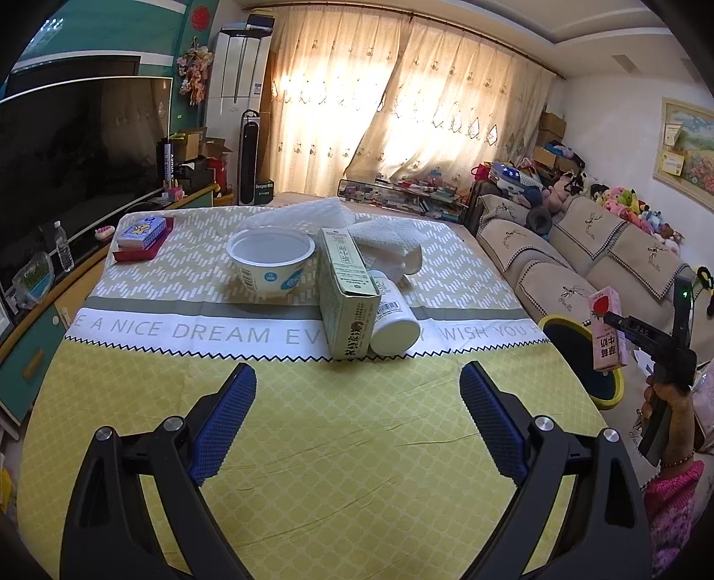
Next: the cloth-covered table located at column 277, row 402 or the spot at pixel column 311, row 176, which is closer to the camera?
[A] the spot at pixel column 311, row 176
[B] the cloth-covered table located at column 277, row 402
B
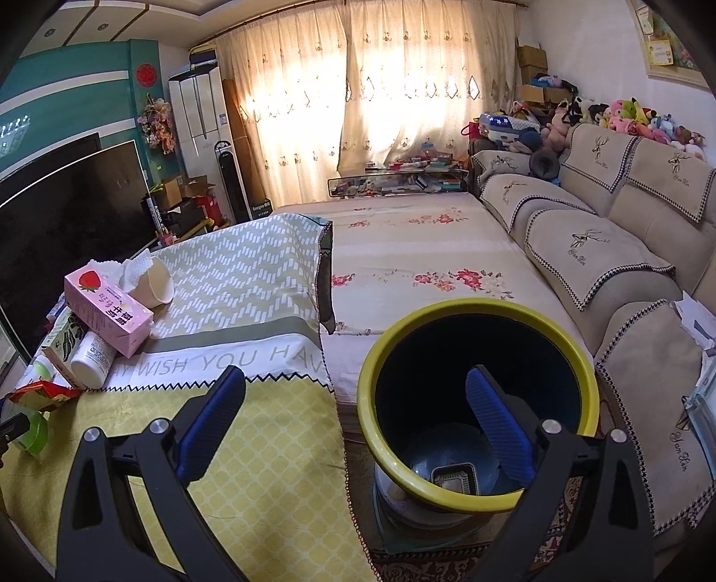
Next: the small tray located at column 454, row 479 or the spot at pixel column 348, row 128, which is closer to the camera?
[A] the small tray located at column 454, row 479
[B] the spot at pixel column 348, row 128
A
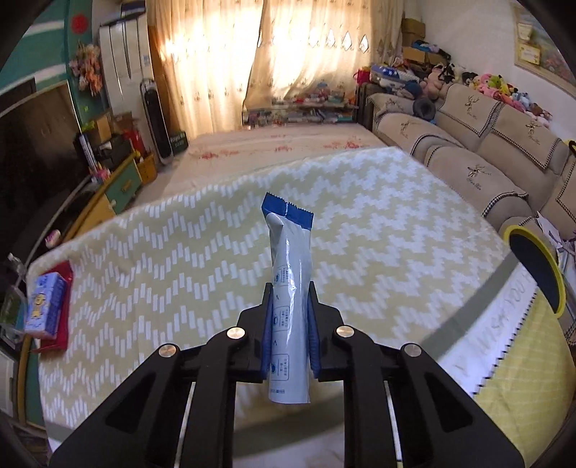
Next: the held wrapper located at column 290, row 288 or the spot at pixel column 431, row 80, which is closer to the camera?
[A] the held wrapper located at column 290, row 288
[B] the spot at pixel column 431, row 80
A
